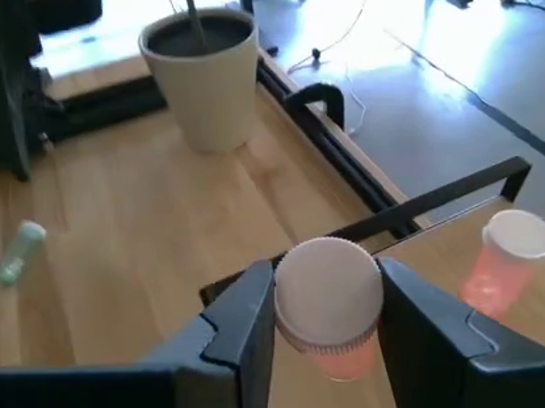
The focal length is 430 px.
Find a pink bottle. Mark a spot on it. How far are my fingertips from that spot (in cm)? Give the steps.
Where the fingertips would meet: pixel (328, 276), depth ≈ 10.9 cm
Pink bottle: pixel (519, 236), depth ≈ 17.8 cm
Forward = object depth − fingertip depth = 17.8 − 10.9 = 6.9 cm
Right of the fingertips ≈ 8.7 cm
Down from the fingertips ≈ -0.5 cm
Total distance = √(forward² + right² + down²) = √(6.9² + 8.7² + (-0.5)²) = 11.1 cm
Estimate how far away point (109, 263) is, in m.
0.440
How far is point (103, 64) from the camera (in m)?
0.736
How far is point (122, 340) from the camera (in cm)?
38.1
